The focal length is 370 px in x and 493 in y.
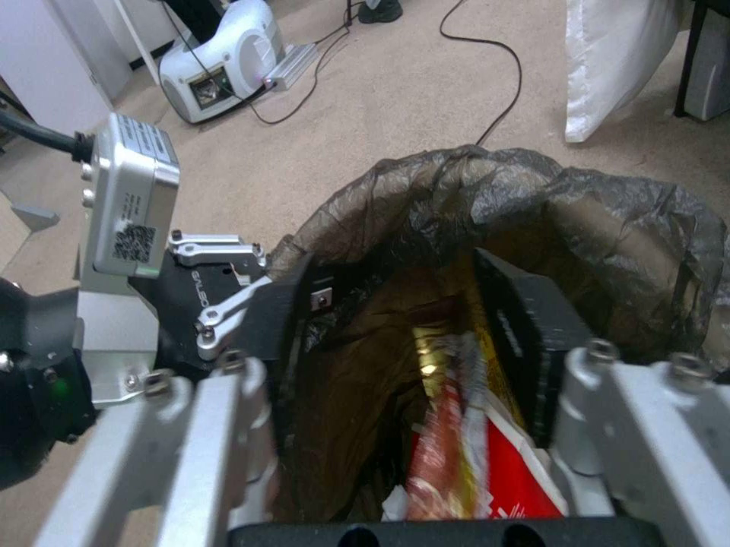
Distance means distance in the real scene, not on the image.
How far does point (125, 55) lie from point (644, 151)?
10.716ft

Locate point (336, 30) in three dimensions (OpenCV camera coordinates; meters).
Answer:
(-0.140, -0.879, 1.787)

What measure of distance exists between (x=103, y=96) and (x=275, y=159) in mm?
1750

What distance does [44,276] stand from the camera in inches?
51.92

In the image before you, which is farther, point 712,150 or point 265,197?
point 265,197

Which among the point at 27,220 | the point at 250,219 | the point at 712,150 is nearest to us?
the point at 712,150

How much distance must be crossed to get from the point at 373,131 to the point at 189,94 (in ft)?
3.066

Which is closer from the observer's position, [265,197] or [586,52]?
[586,52]

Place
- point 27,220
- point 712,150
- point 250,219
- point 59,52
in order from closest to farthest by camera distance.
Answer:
point 712,150 < point 250,219 < point 27,220 < point 59,52

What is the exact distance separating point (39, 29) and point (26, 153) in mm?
662

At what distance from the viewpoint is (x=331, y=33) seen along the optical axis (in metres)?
1.804

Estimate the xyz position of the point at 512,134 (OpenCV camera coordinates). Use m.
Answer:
(0.377, -0.263, 0.943)

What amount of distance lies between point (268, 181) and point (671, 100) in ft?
3.573

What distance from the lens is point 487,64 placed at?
1177 millimetres

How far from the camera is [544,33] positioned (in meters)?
1.171

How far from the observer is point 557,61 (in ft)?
3.460

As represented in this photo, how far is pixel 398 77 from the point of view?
4.345 ft

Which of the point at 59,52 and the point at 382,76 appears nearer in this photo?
the point at 382,76

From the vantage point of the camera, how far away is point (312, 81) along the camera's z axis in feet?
5.077

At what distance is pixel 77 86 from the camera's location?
2.210 metres

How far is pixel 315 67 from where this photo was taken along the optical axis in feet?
5.329

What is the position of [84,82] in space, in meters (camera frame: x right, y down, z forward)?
(-1.702, -0.860, 2.216)

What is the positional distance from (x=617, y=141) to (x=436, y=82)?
585mm
